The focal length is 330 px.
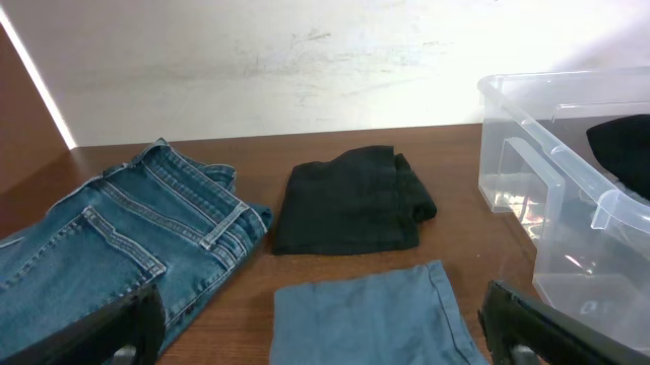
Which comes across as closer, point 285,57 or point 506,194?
point 506,194

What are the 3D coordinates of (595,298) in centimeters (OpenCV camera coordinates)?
(18.6, 8.0, 22.5)

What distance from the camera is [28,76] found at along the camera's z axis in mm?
586

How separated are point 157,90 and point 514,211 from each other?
1.991 feet

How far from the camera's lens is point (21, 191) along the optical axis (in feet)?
1.72

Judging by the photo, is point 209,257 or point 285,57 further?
point 285,57

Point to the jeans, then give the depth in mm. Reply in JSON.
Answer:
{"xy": [112, 252], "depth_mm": 316}

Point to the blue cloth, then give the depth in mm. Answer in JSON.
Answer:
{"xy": [367, 319], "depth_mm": 235}

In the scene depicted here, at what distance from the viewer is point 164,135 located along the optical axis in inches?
25.51

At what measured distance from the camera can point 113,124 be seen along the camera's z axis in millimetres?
640

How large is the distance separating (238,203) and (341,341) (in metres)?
0.20

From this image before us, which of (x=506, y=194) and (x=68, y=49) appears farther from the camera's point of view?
(x=68, y=49)

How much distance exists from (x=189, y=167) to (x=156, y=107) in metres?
0.29

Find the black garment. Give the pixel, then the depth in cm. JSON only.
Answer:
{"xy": [349, 203], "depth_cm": 39.8}

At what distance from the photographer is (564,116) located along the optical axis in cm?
37.5

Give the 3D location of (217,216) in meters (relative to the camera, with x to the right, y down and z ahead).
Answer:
(-0.116, 0.035, 0.350)

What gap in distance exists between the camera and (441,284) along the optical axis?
0.26 m

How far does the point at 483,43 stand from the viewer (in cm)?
53.7

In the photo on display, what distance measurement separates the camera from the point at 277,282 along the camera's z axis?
32.1 centimetres

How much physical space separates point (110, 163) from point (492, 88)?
24.20 inches
